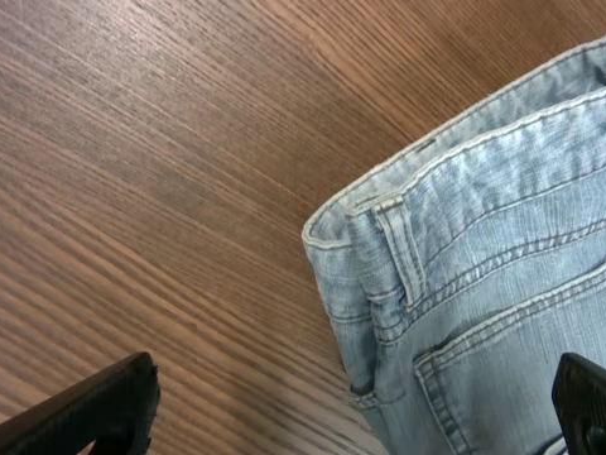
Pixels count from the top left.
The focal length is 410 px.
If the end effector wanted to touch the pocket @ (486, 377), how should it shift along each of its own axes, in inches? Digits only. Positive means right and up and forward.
+2.6, -3.5, +3.3
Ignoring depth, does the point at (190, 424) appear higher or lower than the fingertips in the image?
lower
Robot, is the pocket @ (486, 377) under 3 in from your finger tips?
no
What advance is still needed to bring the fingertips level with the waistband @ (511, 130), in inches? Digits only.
4.0
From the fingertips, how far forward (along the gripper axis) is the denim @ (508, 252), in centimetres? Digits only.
10.6
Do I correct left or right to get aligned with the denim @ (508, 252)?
right
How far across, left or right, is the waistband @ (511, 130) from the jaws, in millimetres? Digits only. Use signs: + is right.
+65
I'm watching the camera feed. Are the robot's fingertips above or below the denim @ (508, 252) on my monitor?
below
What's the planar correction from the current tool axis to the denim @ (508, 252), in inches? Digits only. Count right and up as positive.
+2.9, -1.1
